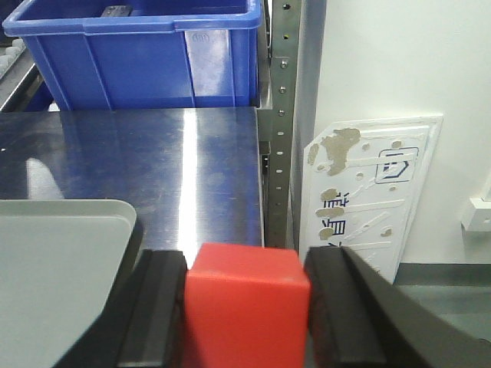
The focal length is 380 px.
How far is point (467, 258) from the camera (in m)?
1.18
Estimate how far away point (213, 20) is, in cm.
52.0
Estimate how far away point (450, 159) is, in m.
0.94
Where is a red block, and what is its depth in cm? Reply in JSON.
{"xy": [245, 295], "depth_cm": 9.6}
